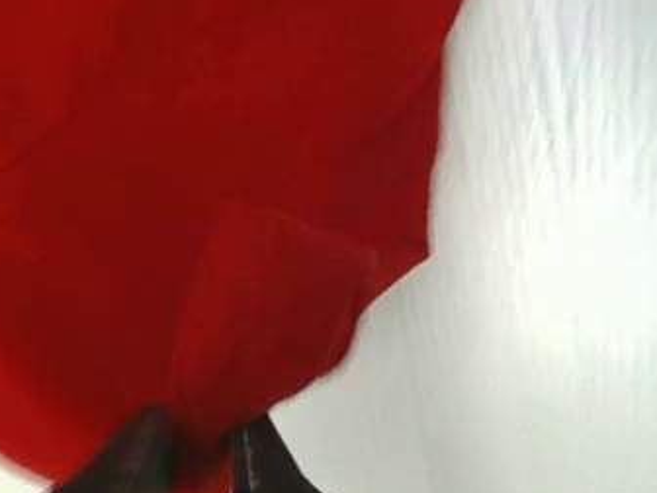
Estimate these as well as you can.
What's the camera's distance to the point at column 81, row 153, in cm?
22.2
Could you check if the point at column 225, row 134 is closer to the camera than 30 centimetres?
Yes
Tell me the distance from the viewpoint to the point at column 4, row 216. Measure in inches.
9.0
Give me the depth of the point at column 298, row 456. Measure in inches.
10.3
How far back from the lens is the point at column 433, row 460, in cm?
25.5
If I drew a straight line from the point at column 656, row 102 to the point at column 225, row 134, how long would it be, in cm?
10.6
